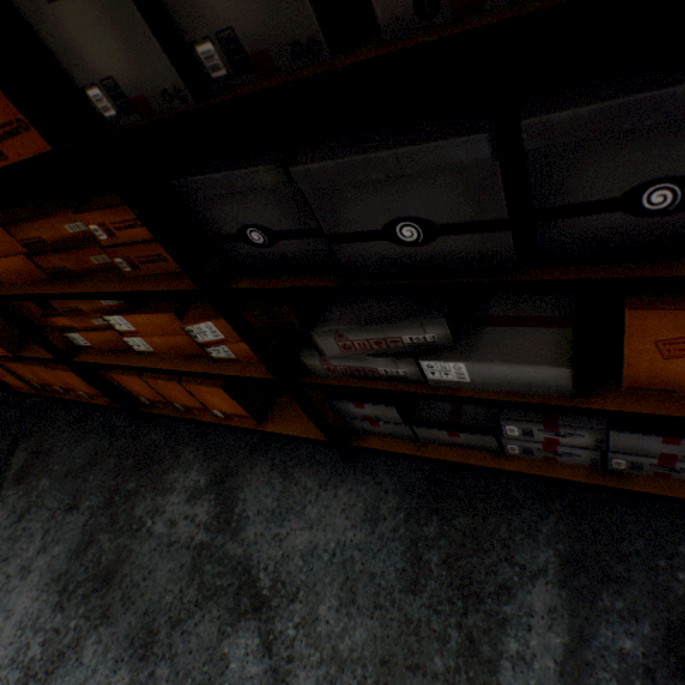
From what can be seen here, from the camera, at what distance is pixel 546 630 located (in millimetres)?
1240

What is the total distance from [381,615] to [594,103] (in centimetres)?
146

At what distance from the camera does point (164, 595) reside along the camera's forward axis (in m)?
1.79

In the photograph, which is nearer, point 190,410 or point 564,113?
point 564,113

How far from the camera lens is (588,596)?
124cm

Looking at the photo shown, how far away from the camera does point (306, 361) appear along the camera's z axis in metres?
1.38

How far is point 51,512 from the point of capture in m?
2.32

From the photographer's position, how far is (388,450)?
165 centimetres

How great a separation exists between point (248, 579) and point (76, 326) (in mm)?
1219

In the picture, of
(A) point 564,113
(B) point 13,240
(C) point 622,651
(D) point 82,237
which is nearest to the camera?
(A) point 564,113

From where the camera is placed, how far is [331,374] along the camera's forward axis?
1.38m

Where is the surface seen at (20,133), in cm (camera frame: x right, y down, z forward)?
(-66, -43, 95)

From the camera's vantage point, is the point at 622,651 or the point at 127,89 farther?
the point at 622,651

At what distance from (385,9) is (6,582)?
265cm

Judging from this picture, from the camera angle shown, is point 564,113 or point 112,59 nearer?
point 564,113

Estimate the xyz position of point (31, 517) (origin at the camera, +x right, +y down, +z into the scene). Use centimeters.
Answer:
(-149, 84, 235)

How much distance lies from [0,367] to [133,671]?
1873mm

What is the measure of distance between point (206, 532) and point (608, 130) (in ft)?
6.23

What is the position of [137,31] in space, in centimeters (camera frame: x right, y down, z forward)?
(-31, -48, 69)

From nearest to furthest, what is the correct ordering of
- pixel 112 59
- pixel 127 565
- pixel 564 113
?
1. pixel 564 113
2. pixel 112 59
3. pixel 127 565

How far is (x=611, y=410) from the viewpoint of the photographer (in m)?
0.99

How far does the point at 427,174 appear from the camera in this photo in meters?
0.71

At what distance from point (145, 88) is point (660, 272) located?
0.90m
